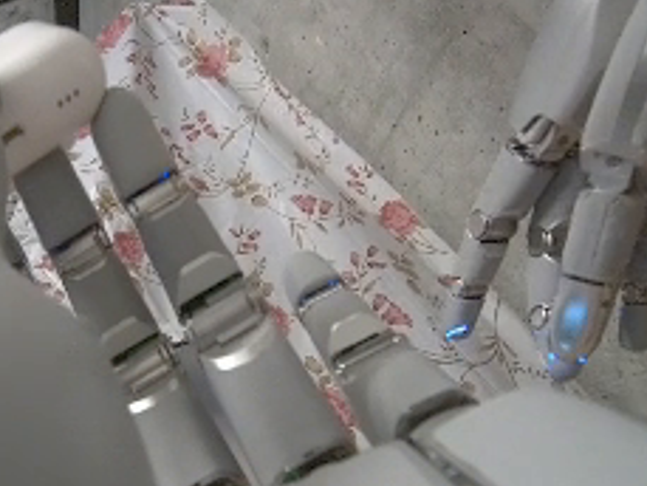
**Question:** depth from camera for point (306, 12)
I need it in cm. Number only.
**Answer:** 119.2

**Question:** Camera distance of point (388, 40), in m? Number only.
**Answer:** 1.087

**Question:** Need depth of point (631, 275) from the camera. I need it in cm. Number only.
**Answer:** 35.1

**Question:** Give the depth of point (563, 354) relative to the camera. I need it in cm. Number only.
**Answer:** 31.3

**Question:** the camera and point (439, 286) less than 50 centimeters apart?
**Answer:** no

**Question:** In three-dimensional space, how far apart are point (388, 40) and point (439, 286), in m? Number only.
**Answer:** 0.369

